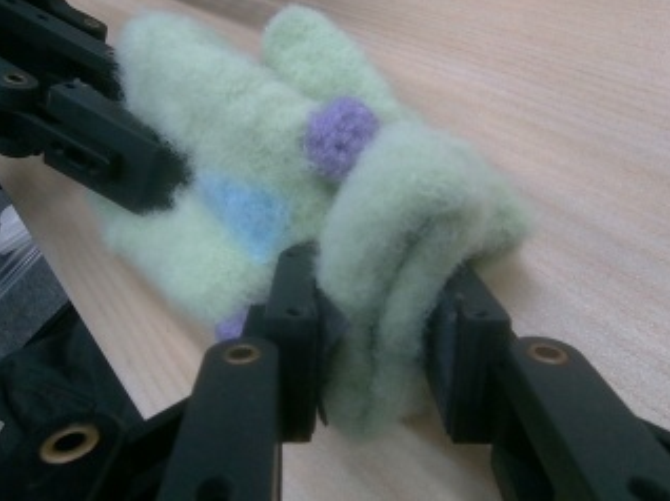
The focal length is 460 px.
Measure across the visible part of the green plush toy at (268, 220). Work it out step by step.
Real span: about 6.3 cm
Edges: (197, 319), (376, 74)
Apparent span = sqrt((376 - 197)^2 + (319 - 74)^2) = 303 px
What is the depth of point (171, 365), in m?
0.135
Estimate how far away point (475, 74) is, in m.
0.143
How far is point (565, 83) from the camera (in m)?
0.130
